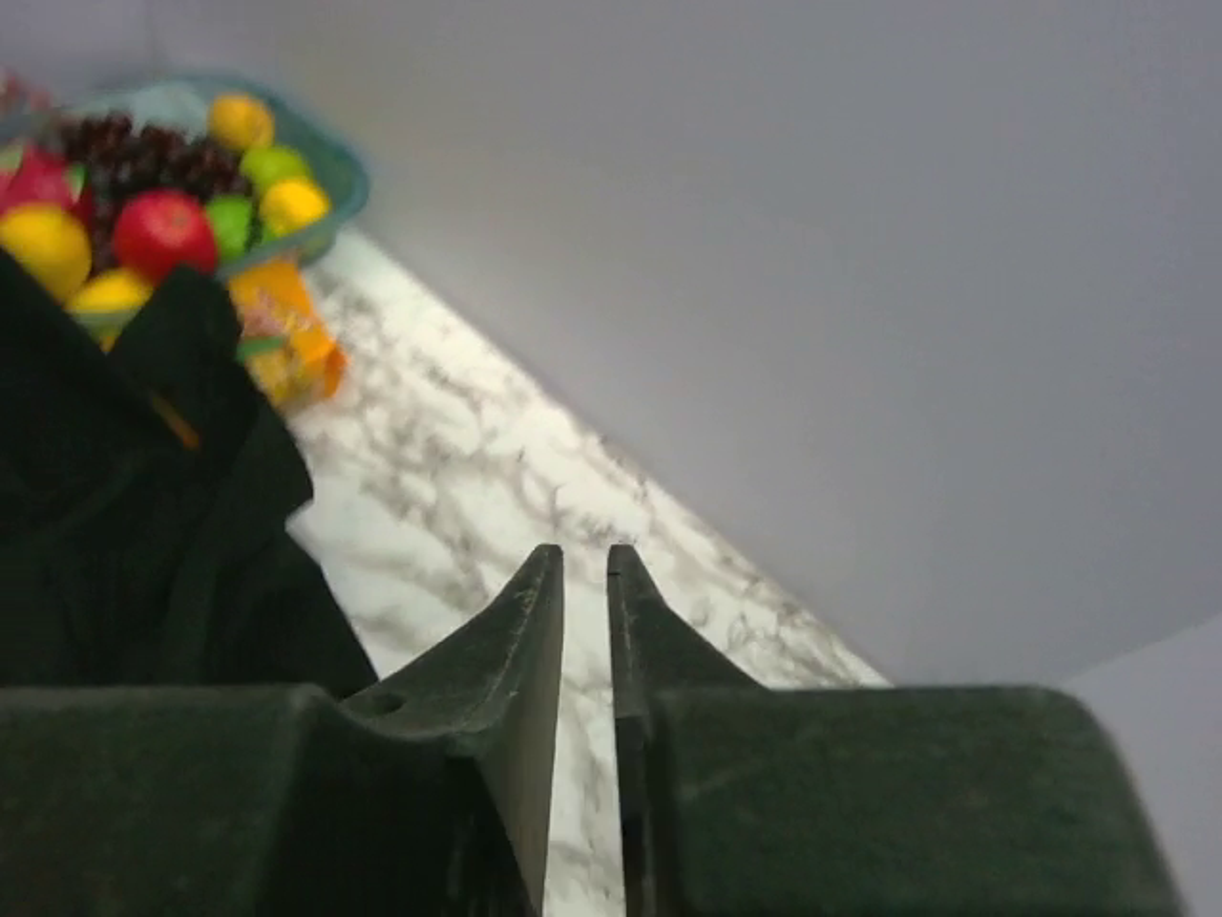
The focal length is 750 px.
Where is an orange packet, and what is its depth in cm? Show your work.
Position in the image: (294, 362)
Edges: (245, 271), (316, 400)
Span in pixels = √((316 − 245)² + (400 − 271)²) = 147 px
True span ≈ 13.0 cm
Distance from the camera = focal length × true span / span in pixels = 750 × 13.0 / 147 = 66.3 cm
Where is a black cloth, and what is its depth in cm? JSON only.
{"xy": [155, 568], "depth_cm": 54.3}
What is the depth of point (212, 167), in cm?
71.5
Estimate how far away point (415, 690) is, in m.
0.08
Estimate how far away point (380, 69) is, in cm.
71.2
